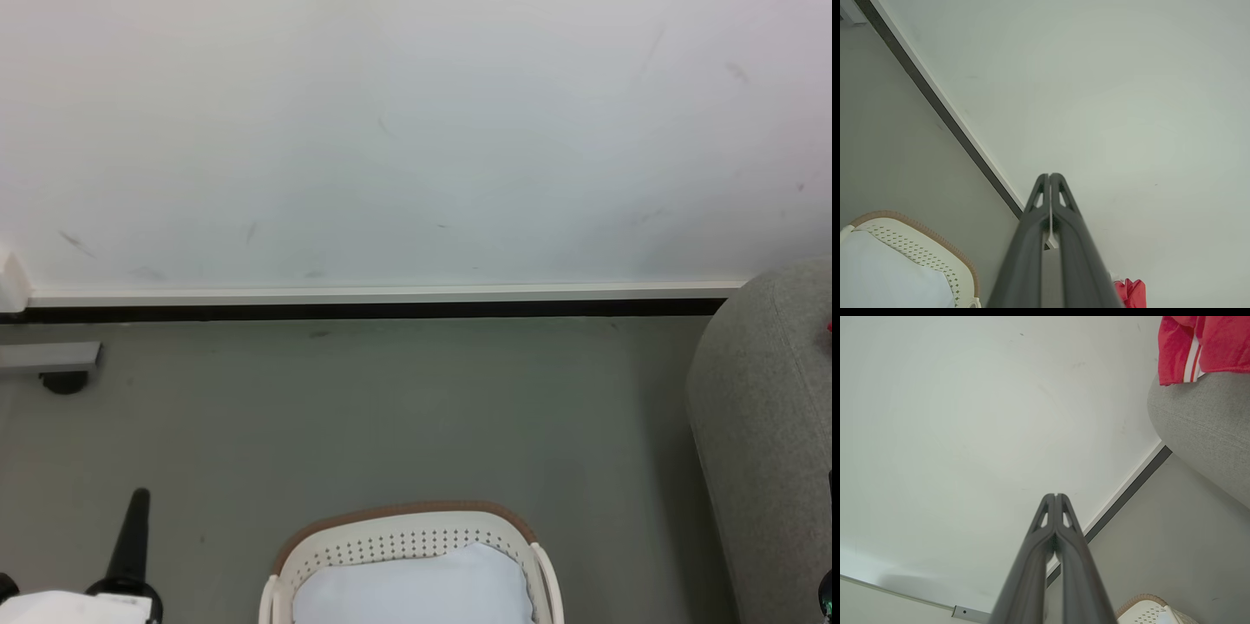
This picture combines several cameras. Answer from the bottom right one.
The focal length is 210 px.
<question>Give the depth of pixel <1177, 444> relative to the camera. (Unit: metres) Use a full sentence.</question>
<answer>Pixel <1177, 444> sits 0.334 metres from the camera.</answer>
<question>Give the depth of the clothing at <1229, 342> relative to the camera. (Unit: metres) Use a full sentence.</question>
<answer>The clothing at <1229, 342> sits 0.154 metres from the camera.</answer>
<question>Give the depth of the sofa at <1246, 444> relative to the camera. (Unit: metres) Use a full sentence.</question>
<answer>The sofa at <1246, 444> sits 0.194 metres from the camera.</answer>
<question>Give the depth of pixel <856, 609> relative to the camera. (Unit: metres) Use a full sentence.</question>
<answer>Pixel <856, 609> sits 0.642 metres from the camera.</answer>
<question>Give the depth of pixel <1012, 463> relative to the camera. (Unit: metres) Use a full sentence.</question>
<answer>Pixel <1012, 463> sits 0.717 metres from the camera.</answer>
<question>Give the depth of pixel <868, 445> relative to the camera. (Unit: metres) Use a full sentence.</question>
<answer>Pixel <868, 445> sits 0.675 metres from the camera.</answer>
